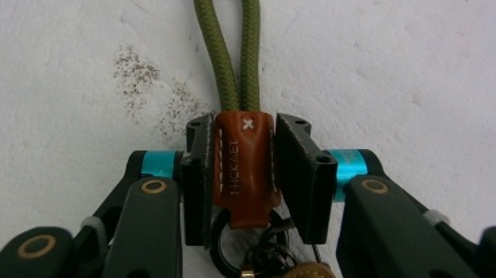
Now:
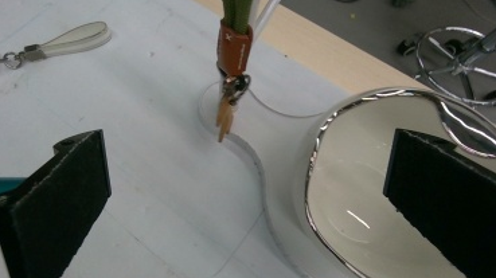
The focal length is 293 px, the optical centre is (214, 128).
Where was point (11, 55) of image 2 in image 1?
out of view
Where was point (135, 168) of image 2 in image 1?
out of view
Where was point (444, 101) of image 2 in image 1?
out of view
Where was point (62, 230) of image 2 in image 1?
on the gripper
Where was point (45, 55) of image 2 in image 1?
out of view
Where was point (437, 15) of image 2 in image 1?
out of view
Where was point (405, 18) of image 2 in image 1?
out of view
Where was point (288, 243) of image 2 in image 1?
out of view
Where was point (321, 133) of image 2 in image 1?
out of view
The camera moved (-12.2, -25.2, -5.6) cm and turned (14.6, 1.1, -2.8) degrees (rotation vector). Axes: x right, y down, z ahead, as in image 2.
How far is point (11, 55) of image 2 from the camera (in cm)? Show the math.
Same point in image 1: out of view, so can't triangulate
Estimated depth: about 31.2 cm
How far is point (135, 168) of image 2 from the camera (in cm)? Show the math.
Same point in image 1: out of view, so can't triangulate
Estimated depth: about 26.7 cm
